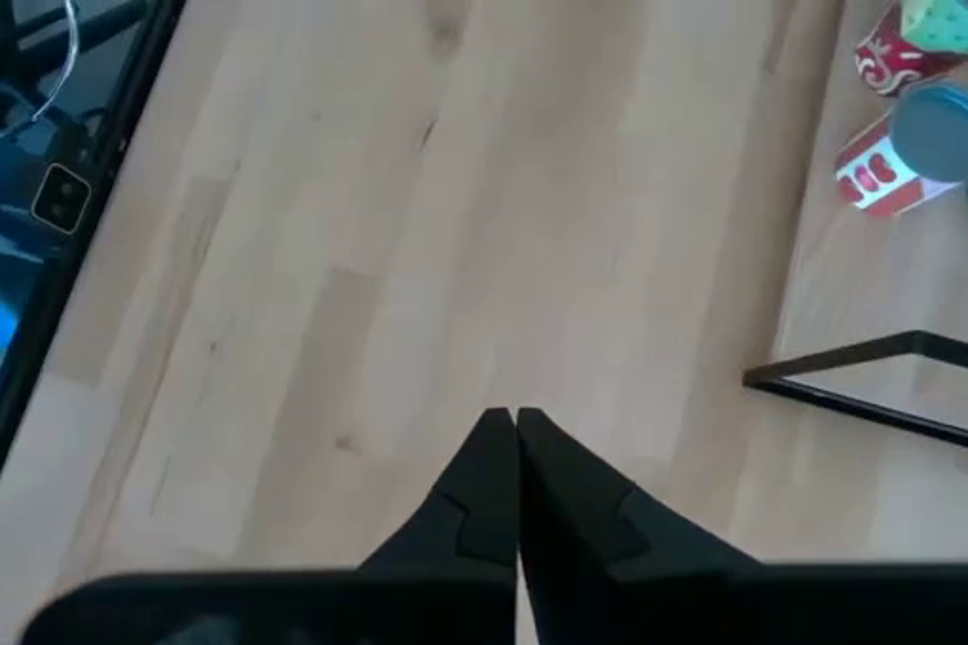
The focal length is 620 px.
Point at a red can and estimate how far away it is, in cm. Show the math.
Position in the image: (923, 150)
Opposite edges: (894, 107), (937, 193)
Size in pixels = √((937 − 894)² + (193 − 107)²) = 96 px
True size ≈ 5.9 cm
Depth = focal length × true size ÷ size in pixels = 620 × 5.9 ÷ 96 = 38.1 cm
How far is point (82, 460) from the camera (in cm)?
45.7
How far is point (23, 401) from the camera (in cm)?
47.0
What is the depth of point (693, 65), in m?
0.490
